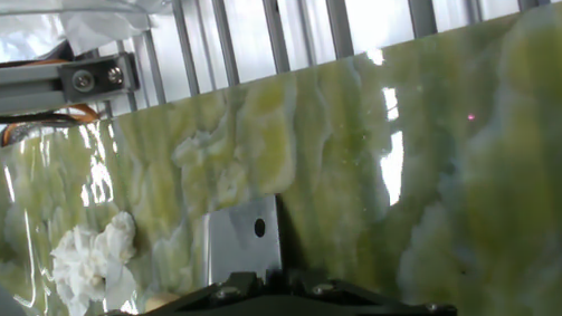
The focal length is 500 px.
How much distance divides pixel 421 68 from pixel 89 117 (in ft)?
1.000

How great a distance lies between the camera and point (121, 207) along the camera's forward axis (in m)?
0.412

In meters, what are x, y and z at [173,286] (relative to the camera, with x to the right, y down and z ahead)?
(-0.078, 0.093, 0.373)

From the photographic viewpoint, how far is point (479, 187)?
186 mm

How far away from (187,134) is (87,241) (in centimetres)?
18.5

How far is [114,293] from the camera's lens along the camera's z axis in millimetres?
417

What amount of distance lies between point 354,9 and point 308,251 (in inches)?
4.77

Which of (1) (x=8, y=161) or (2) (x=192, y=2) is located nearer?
(2) (x=192, y=2)

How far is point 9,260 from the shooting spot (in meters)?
0.590

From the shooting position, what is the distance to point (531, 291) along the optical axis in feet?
0.594

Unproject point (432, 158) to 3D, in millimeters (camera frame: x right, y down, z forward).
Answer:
(60, 0, 198)

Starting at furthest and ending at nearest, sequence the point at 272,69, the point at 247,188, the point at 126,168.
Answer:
the point at 126,168
the point at 247,188
the point at 272,69

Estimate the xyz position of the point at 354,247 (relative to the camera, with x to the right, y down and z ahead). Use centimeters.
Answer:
(3.4, 4.2, 23.7)

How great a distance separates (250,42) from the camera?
26.4cm

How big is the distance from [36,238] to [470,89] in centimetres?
52.8

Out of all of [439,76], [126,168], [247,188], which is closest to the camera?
[439,76]

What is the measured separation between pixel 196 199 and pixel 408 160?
0.165 m

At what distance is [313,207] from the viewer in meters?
0.252

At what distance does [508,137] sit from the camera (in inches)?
6.90

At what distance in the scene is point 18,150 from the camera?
1.753 feet

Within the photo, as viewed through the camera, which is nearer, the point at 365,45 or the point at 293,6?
the point at 365,45

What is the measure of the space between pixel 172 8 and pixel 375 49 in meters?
0.154

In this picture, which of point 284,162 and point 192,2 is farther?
point 192,2
